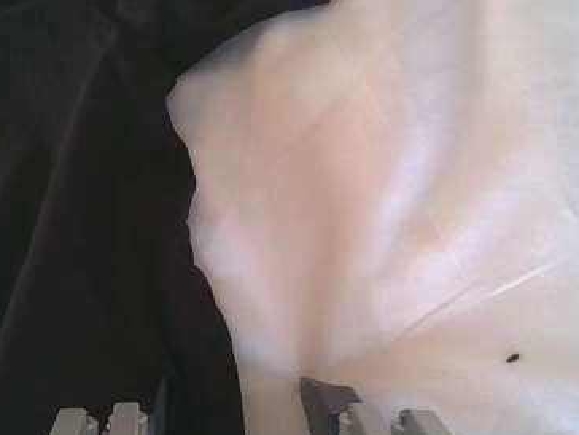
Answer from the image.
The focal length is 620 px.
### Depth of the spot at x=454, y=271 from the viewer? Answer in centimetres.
20.7 centimetres

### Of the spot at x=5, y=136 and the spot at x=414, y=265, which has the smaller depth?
the spot at x=414, y=265

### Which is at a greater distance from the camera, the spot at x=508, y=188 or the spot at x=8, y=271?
the spot at x=8, y=271

